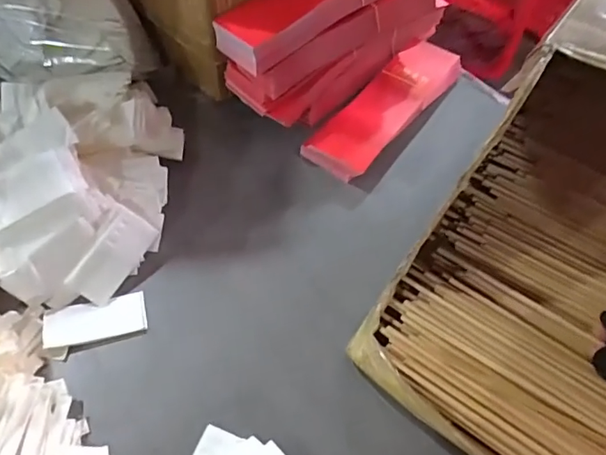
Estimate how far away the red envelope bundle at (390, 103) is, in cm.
68.6
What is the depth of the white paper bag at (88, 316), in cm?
50.3
